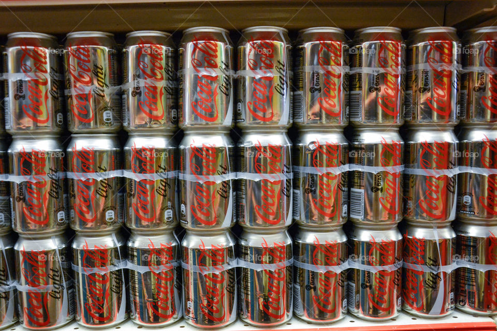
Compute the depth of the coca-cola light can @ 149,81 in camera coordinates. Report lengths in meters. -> 0.569 m
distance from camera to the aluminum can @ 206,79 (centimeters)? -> 56.3 cm
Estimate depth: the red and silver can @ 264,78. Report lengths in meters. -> 0.568 m
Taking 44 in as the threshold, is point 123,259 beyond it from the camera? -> no
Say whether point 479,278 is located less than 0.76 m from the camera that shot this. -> yes
